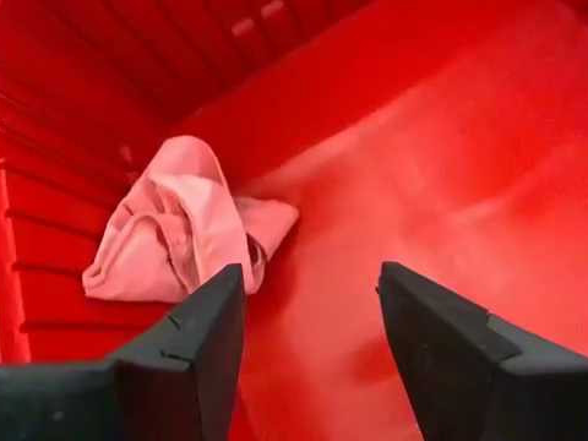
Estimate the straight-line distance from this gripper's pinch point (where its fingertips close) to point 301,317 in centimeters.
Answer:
23.8

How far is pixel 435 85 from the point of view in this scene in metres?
0.36

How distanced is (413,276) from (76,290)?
19.9cm

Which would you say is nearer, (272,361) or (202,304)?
(202,304)

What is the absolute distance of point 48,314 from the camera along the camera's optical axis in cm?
19.6

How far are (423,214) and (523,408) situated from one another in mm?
296

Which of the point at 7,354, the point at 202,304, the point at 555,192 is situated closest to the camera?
the point at 202,304

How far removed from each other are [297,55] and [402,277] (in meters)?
0.36

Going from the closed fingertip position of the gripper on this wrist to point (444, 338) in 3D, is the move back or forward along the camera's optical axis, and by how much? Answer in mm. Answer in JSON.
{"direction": "back", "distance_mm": 34}

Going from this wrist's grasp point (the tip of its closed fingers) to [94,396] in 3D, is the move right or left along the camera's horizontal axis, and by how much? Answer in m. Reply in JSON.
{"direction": "left", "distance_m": 0.024}

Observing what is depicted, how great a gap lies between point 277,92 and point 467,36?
182 millimetres

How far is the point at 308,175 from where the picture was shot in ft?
1.23

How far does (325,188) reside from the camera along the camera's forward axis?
36.8 centimetres

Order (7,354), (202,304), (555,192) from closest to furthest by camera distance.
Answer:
(202,304)
(7,354)
(555,192)

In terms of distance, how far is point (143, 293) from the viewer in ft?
0.85

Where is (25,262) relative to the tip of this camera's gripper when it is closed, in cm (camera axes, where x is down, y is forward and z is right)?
(0.3, 8.8, -14.4)

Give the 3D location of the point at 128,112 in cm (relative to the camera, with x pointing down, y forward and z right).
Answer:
(-10.0, 35.9, -15.3)

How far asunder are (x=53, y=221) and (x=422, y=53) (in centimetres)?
33.6

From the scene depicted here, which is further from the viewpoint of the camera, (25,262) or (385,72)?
(385,72)

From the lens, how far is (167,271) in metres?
0.27

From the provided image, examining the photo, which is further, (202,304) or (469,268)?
(469,268)

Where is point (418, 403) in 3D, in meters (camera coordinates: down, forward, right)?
(0.040, 0.087, 0.027)

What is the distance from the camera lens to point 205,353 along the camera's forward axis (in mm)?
64

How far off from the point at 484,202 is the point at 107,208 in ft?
0.96

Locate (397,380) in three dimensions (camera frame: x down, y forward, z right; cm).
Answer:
(12.4, 31.0, 8.0)

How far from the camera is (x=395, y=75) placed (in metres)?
0.38

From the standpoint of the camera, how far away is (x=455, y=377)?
0.07 metres
